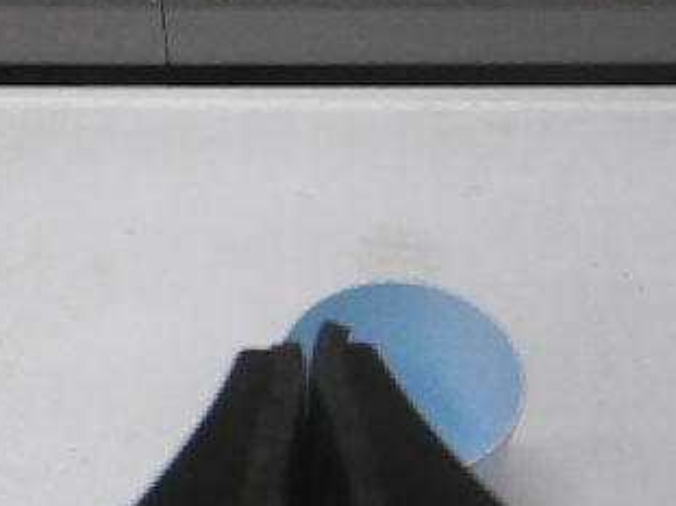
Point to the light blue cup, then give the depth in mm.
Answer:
[422, 372], 367 mm

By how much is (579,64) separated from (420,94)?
3.33 inches

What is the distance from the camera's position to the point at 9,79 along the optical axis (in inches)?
22.63

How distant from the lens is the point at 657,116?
0.551 meters

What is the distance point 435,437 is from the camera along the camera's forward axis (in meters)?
0.099

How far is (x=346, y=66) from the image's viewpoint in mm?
565

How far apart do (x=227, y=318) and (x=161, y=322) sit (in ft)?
0.090

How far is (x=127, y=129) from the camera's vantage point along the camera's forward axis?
54.6cm

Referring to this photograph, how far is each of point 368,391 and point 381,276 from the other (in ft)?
1.184

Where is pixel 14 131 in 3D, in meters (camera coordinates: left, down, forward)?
(0.168, -0.063, 0.544)

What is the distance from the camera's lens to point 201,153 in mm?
531

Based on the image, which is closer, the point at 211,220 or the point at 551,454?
the point at 551,454

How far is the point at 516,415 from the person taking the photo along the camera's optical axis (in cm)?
32.2

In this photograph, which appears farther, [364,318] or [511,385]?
[364,318]

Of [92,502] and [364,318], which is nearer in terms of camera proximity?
[364,318]

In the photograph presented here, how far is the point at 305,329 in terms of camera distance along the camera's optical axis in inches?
13.65

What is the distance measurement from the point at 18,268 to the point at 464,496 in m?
0.415

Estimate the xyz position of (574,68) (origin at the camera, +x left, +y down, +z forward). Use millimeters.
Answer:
(-126, -98, 564)
